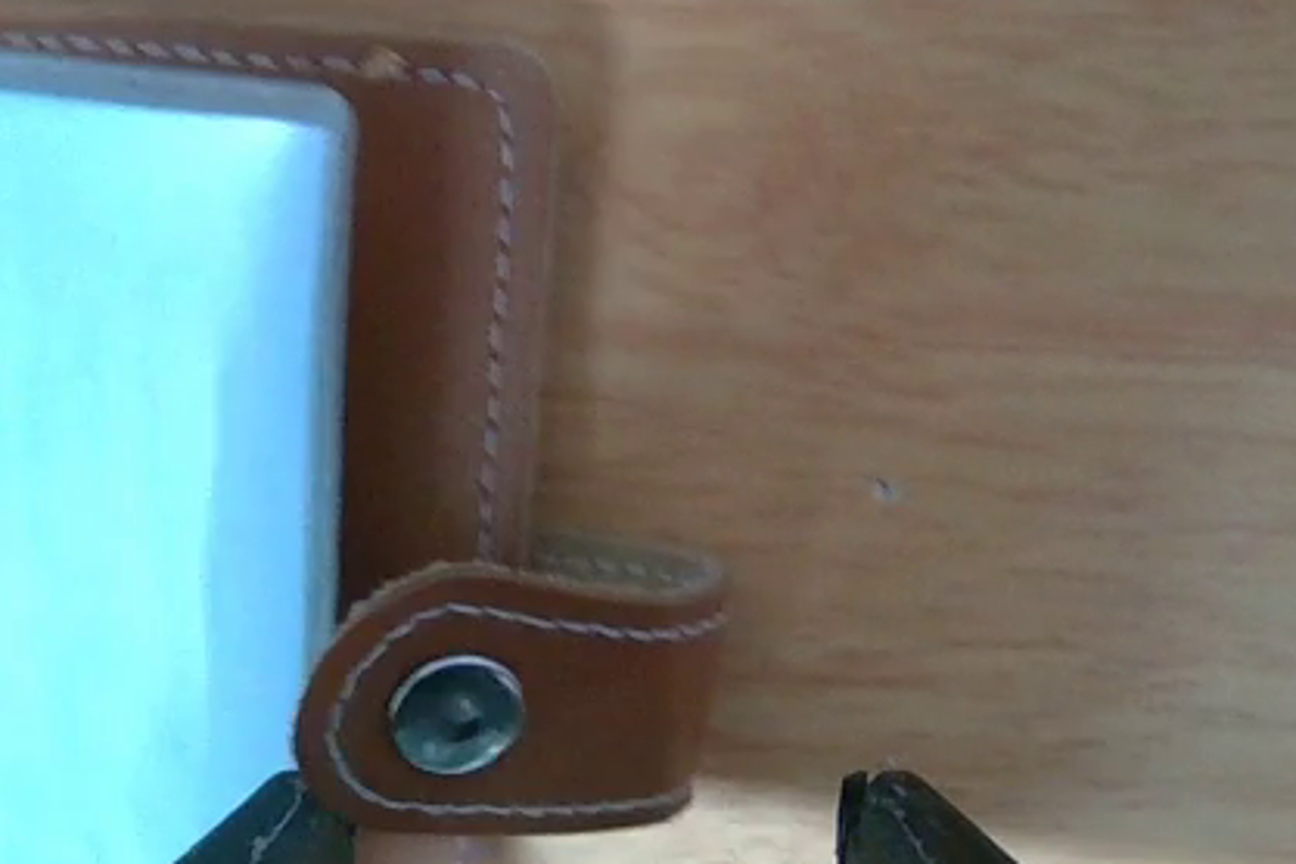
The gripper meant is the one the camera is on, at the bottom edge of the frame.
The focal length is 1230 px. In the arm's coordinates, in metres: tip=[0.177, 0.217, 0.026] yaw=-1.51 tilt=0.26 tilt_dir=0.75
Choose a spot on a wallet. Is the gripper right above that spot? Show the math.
Wallet: pixel (511, 679)
Going straight down, the gripper lands at: (598, 828)
Offset right in the picture ~ -0.006 m
Offset up in the picture ~ 0.013 m
Picture right, in the arm's axes = (cos(yaw), sin(yaw)) = (cos(-1.51), sin(-1.51)) = (0.061, -0.998)
Picture up, in the arm's axes = (-sin(yaw), cos(yaw)) = (0.998, 0.061)
Move = offset right * picture right + offset up * picture up = -0.006 * (0.061, -0.998) + 0.013 * (0.998, 0.061) = (0.013, 0.007) m
New position = tip + move = (0.177, 0.217) + (0.013, 0.007) = (0.190, 0.224) m
Distance to move = sqrt(0.013**2 + 0.007**2) = 0.015 m
Lined up (within 0.02 m)? 0.015 < 0.02, so yes
